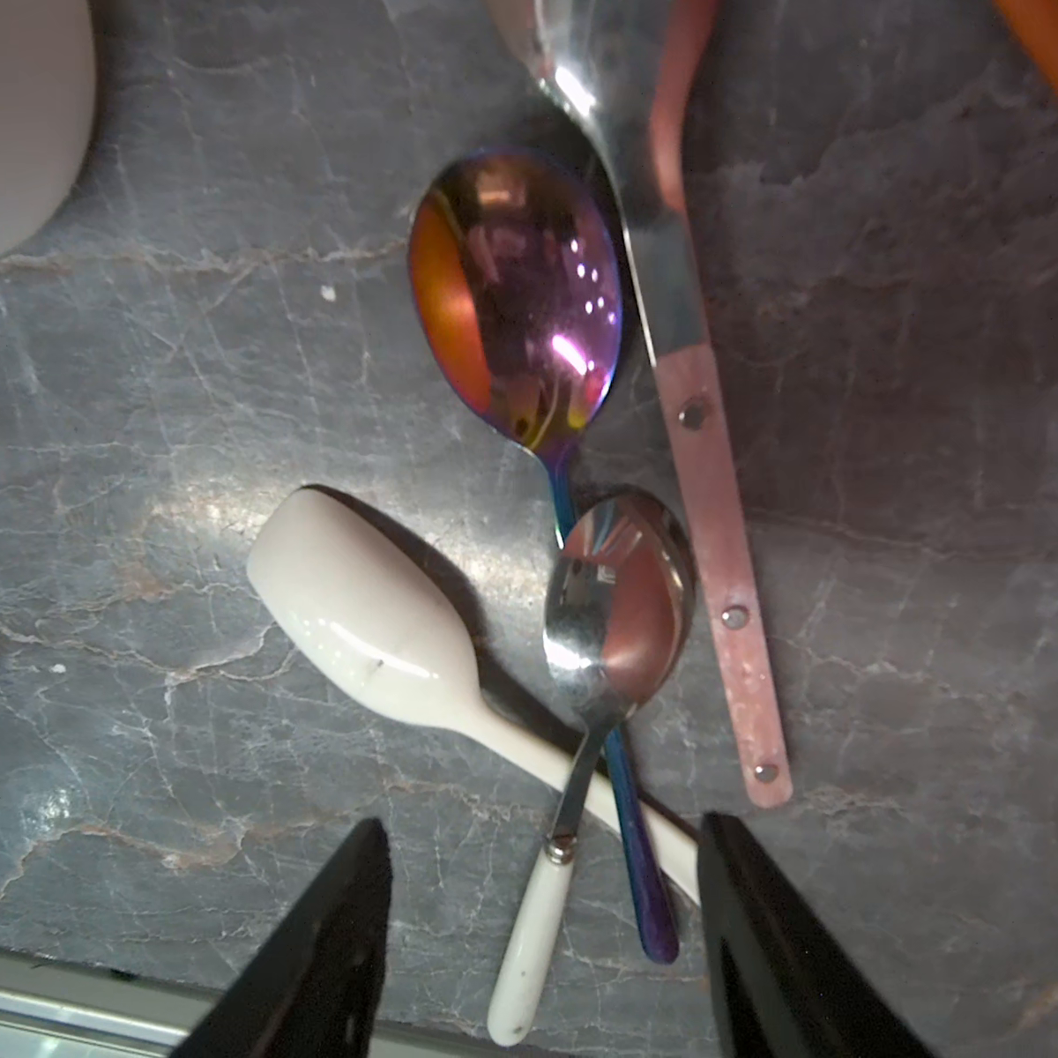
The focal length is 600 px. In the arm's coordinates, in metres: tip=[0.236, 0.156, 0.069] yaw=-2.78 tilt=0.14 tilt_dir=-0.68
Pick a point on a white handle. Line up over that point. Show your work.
White handle: pixel (615, 603)
Where the gripper would land: (563, 665)
Error right in the image ≈ 0.011 m
Error up in the image ≈ 0.016 m
Image right, in the arm's axes = (cos(yaw), sin(yaw)) = (cos(-2.78), sin(-2.78)) = (-0.935, -0.354)
Image up, in the arm's axes = (-sin(yaw), cos(yaw)) = (0.354, -0.935)
Move = error right × image right + error up × image up = 0.011 × (-0.935, -0.354) + 0.016 × (0.354, -0.935) = (-0.005, -0.019) m
Goal = tip + move = (0.236, 0.156) + (-0.005, -0.019) = (0.231, 0.137) m
Length of the move = √((-0.005)² + (-0.019)²) = 0.01965 m
Already lined up (within 0.02 m)? 0.01965 < 0.02, so yes
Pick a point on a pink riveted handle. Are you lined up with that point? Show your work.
Pink riveted handle: pixel (718, 511)
Where the gripper would land: (563, 665)
Error right in the image ≈ 0.032 m
Error up in the image ≈ 0.038 m
Image right, in the arm's axes = (cos(yaw), sin(yaw)) = (cos(-2.78), sin(-2.78)) = (-0.935, -0.354)
Image up, in the arm's axes = (-sin(yaw), cos(yaw)) = (0.354, -0.935)
Move = error right × image right + error up × image up = 0.032 × (-0.935, -0.354) + 0.038 × (0.354, -0.935) = (-0.016, -0.047) m
Goal = tip + move = (0.236, 0.156) + (-0.016, -0.047) = (0.220, 0.109) m
Length of the move = √((-0.016)² + (-0.047)²) = 0.050 m
Lined up (within 0.02 m)? 0.050 ≥ 0.02, so no
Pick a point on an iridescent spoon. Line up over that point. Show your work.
Iridescent spoon: pixel (516, 294)
Where the gripper would land: (563, 665)
Error right in the image ≈ -0.009 m
Error up in the image ≈ 0.079 m
Image right, in the arm's axes = (cos(yaw), sin(yaw)) = (cos(-2.78), sin(-2.78)) = (-0.935, -0.354)
Image up, in the arm's axes = (-sin(yaw), cos(yaw)) = (0.354, -0.935)
Move = error right × image right + error up × image up = -0.009 × (-0.935, -0.354) + 0.079 × (0.354, -0.935) = (0.036, -0.071) m
Goal = tip + move = (0.236, 0.156) + (0.036, -0.071) = (0.272, 0.085) m
Length of the move = √(0.036² + (-0.071)²) = 0.080 m
Already lined up (within 0.02 m)? 0.080 ≥ 0.02, so no
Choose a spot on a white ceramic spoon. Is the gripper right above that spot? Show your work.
White ceramic spoon: pixel (368, 622)
Where the gripper would land: (563, 665)
Error right in the image ≈ -0.045 m
Error up in the image ≈ 0.014 m
Image right, in the arm's axes = (cos(yaw), sin(yaw)) = (cos(-2.78), sin(-2.78)) = (-0.935, -0.354)
Image up, in the arm's axes = (-sin(yaw), cos(yaw)) = (0.354, -0.935)
Move = error right × image right + error up × image up = -0.045 × (-0.935, -0.354) + 0.014 × (0.354, -0.935) = (0.047, 0.003) m
Goal = tip + move = (0.236, 0.156) + (0.047, 0.003) = (0.283, 0.159) m
Length of the move = √(0.047² + 0.003²) = 0.047 m
Lined up (within 0.02 m)? 0.047 ≥ 0.02, so no
